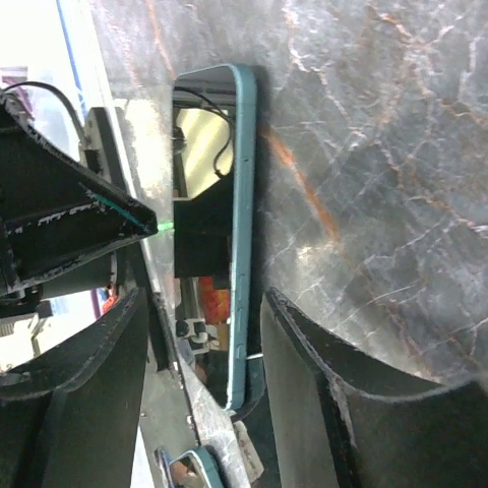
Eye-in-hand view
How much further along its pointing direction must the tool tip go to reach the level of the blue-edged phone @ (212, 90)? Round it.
around 0.08 m
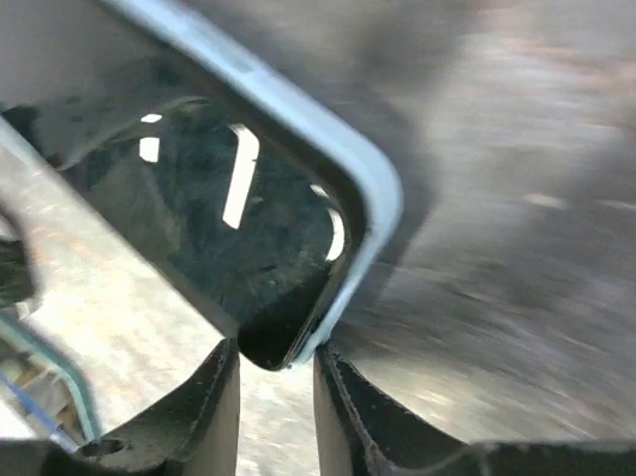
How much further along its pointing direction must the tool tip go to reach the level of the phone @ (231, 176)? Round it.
around 0.02 m
